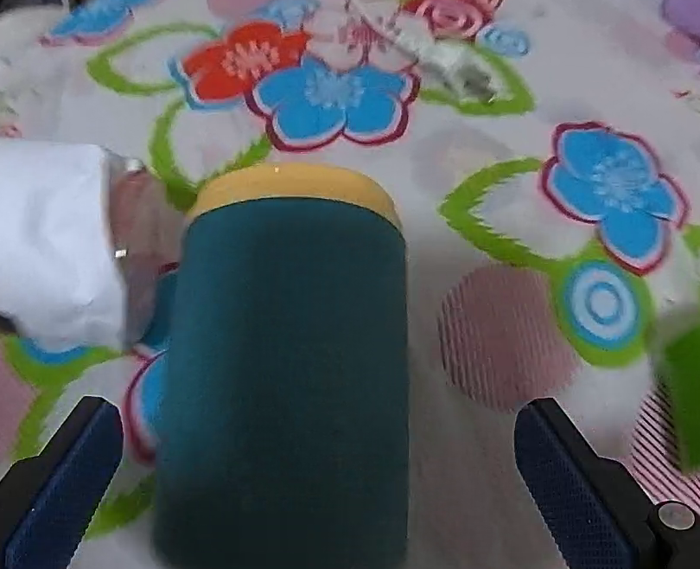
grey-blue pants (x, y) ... not in frame
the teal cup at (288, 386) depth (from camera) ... 12 centimeters
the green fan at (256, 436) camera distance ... not visible
